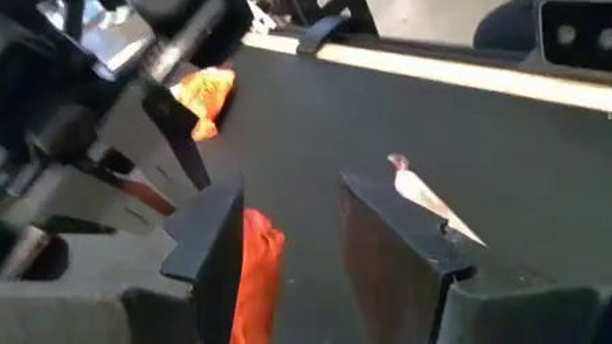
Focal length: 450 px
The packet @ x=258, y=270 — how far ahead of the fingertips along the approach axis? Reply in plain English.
The packet @ x=258, y=270 lies ahead of the gripper tips, along the gripper axis, by 0.019 m.
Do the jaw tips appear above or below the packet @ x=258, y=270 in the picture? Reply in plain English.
The jaw tips appear above the packet @ x=258, y=270 in the picture.
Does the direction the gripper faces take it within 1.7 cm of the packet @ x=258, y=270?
No.
